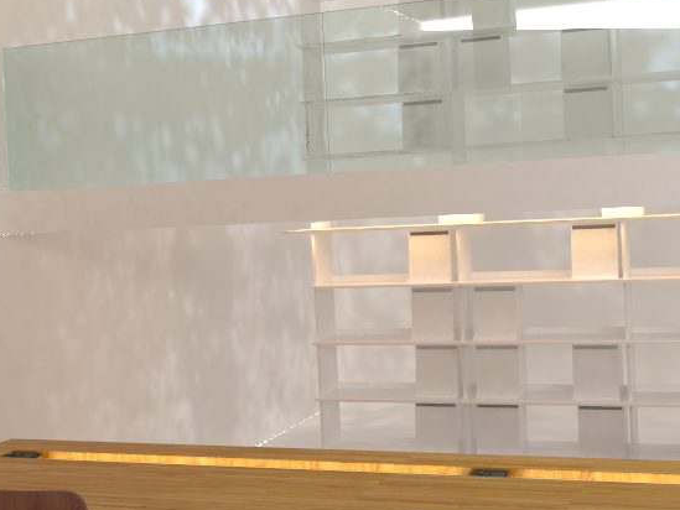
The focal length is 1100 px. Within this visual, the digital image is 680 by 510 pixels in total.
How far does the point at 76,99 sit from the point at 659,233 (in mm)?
5920

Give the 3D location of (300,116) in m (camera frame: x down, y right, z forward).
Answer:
(-0.66, -0.19, 5.26)

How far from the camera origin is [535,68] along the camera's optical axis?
487 centimetres

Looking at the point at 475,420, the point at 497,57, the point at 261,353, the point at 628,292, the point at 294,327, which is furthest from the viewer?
the point at 294,327

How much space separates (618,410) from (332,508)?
3.77 metres

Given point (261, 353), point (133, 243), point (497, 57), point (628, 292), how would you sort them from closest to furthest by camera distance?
point (497, 57)
point (628, 292)
point (133, 243)
point (261, 353)

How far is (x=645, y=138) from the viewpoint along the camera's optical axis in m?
4.73

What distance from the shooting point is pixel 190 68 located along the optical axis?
543 centimetres

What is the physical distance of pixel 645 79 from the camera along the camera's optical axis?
4.72 metres

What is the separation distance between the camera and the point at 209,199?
531 cm

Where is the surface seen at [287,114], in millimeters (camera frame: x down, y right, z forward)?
(-679, -251, 5275)

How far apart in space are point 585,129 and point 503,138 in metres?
0.36

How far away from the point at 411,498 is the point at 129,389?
4619 millimetres

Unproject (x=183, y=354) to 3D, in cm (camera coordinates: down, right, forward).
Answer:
(69, -109, 768)

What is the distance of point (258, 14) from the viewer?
29.8 feet

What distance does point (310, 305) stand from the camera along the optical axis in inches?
394

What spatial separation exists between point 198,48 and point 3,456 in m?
2.68

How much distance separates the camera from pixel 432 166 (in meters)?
5.05

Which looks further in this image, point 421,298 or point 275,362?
point 275,362

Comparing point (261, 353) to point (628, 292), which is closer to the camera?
point (628, 292)

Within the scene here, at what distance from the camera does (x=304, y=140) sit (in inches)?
207

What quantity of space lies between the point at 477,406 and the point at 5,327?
2631mm

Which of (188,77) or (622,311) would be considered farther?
(622,311)
